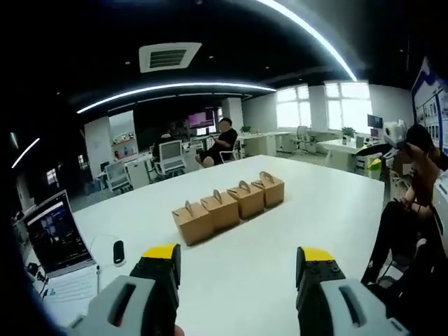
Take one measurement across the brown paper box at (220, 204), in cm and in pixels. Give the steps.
Physical size ≈ 13.1 cm
Opposite edges: (213, 190), (231, 226)
Apparent size = √((231 − 213)² + (226 − 190)²) = 40 px
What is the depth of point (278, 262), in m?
0.309
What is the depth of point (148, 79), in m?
2.234
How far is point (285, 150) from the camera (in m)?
5.042
